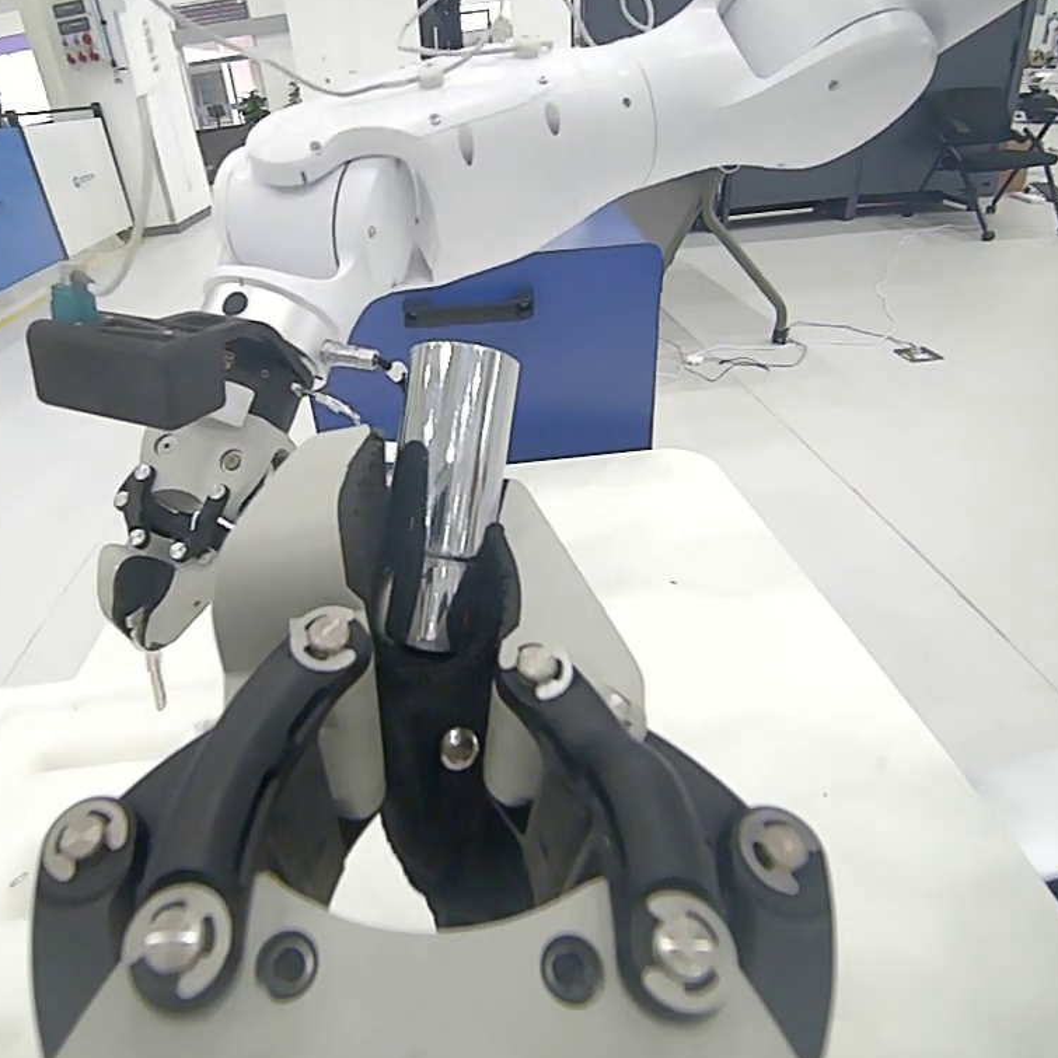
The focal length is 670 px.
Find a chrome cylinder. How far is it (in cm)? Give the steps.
Pixel: (463, 388)
Opposite edges: (425, 647), (467, 343)
Size in pixels = √((467 − 425)² + (647 − 343)²) = 307 px
True size ≈ 5.5 cm
Depth = focal length × true size ÷ size in pixels = 670 × 5.5 ÷ 307 = 12.0 cm
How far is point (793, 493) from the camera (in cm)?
175.0
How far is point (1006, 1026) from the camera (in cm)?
26.5
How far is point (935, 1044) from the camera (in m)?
0.265
